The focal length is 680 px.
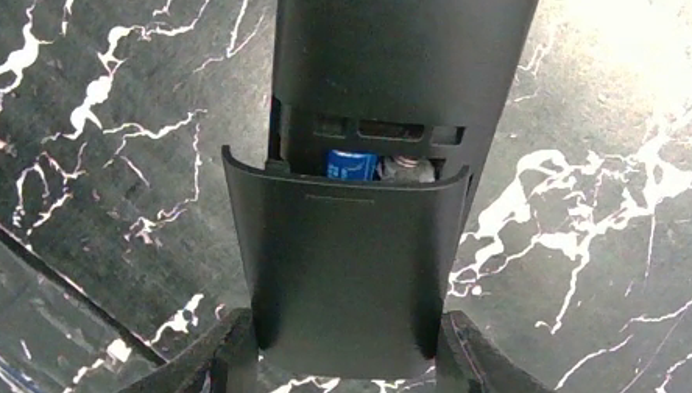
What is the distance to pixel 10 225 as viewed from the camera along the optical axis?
1.089ft

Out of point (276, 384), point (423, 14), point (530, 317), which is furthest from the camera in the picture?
point (276, 384)

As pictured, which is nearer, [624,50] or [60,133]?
[624,50]

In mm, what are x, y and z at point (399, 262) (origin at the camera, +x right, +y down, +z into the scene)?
(10, 12, 121)

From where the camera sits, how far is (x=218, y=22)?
0.28 metres

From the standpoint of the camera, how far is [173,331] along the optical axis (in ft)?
1.13

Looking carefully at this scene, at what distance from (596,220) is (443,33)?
0.711ft

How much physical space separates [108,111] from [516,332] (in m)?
0.21

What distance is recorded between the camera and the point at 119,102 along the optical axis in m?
0.30

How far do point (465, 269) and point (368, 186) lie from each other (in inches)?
8.25

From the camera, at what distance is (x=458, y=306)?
0.32 metres

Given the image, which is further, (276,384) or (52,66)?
(276,384)

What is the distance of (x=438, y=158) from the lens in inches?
4.72

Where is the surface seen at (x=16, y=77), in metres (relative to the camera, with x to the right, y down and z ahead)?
(-0.143, -0.051, 0.305)

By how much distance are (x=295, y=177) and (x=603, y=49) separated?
0.20 meters

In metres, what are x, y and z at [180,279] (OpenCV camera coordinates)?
(-0.080, 0.041, 0.332)

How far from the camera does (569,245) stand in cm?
30.0

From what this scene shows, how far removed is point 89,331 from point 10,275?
4.8 cm

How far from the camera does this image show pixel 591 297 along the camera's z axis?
0.31 m

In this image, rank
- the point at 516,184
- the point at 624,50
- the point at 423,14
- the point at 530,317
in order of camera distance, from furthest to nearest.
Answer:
the point at 530,317 > the point at 516,184 > the point at 624,50 > the point at 423,14

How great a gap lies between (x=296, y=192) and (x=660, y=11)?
0.692ft

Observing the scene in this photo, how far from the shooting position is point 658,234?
29.3cm

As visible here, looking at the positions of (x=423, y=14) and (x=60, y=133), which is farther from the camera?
(x=60, y=133)
